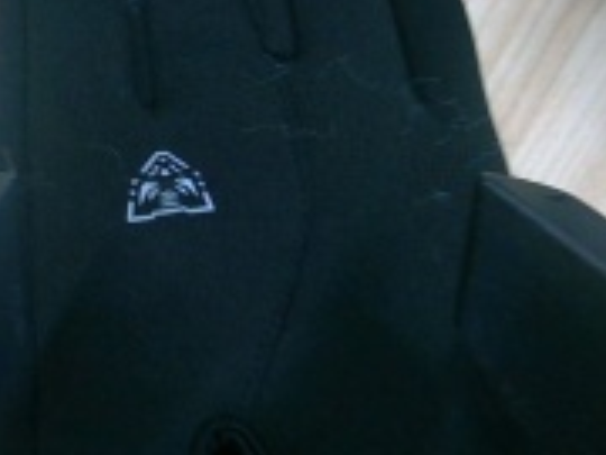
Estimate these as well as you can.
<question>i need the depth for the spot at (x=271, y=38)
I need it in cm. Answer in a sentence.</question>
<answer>In this image, the depth of the spot at (x=271, y=38) is roughly 17cm.</answer>
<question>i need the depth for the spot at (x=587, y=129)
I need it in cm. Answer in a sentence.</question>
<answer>In this image, the depth of the spot at (x=587, y=129) is roughly 20cm.</answer>
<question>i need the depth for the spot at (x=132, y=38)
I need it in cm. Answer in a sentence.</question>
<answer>In this image, the depth of the spot at (x=132, y=38) is roughly 16cm.</answer>
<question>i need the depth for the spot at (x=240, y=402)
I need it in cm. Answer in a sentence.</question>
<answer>In this image, the depth of the spot at (x=240, y=402) is roughly 12cm.</answer>
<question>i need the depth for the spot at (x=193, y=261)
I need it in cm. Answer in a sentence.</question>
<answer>In this image, the depth of the spot at (x=193, y=261) is roughly 13cm.</answer>
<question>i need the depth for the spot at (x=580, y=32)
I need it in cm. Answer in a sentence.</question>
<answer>In this image, the depth of the spot at (x=580, y=32) is roughly 21cm.</answer>
